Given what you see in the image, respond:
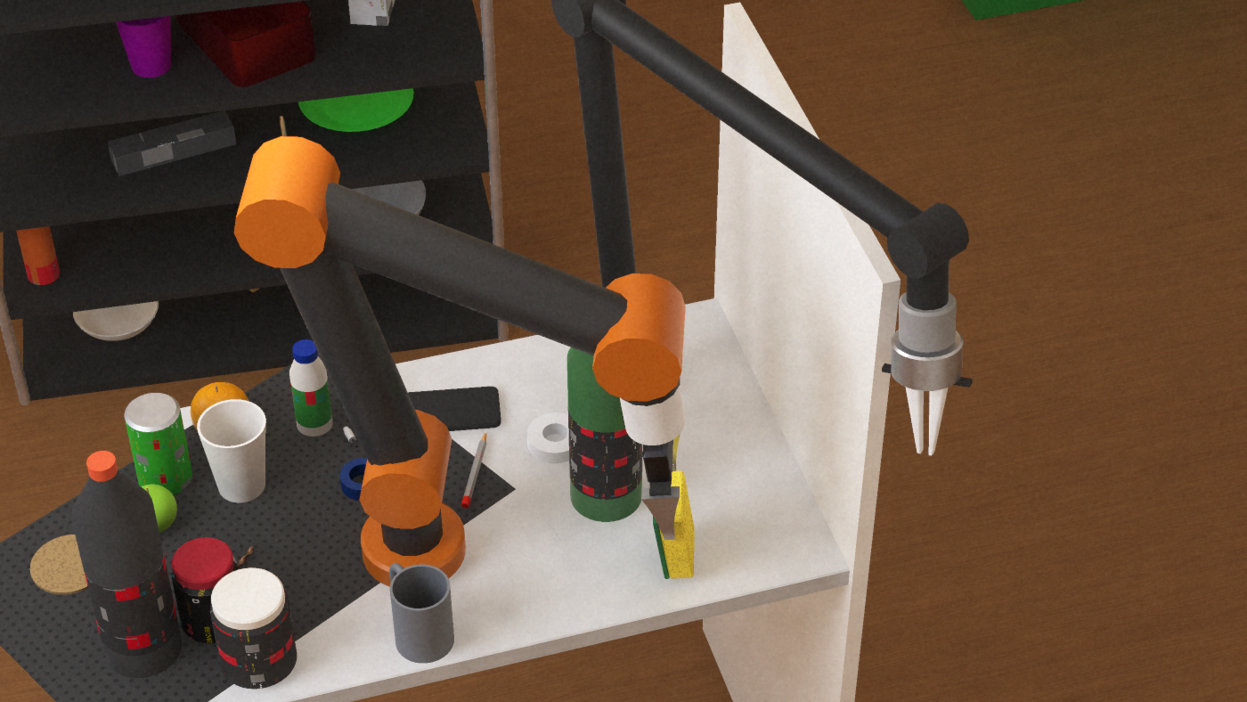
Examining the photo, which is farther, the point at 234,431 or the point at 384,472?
the point at 234,431

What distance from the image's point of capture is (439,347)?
4041mm

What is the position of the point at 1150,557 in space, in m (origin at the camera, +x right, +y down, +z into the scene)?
(0.839, 0.328, 3.690)

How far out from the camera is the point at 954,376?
2415mm

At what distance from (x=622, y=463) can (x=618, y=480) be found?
28 mm

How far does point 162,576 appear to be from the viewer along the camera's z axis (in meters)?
2.557

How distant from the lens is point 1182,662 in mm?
3537

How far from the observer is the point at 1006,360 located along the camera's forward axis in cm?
401.6

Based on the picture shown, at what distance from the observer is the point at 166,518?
275.9 cm

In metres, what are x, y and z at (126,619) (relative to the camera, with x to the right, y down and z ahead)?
(-0.549, 0.296, 2.557)

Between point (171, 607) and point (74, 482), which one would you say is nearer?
point (171, 607)

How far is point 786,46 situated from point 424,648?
2326 mm

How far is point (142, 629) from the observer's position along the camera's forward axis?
2.574m

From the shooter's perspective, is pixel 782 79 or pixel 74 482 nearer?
pixel 782 79

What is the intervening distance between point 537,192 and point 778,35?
689 millimetres

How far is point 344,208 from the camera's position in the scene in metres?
2.375

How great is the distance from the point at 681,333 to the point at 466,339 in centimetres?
161.0
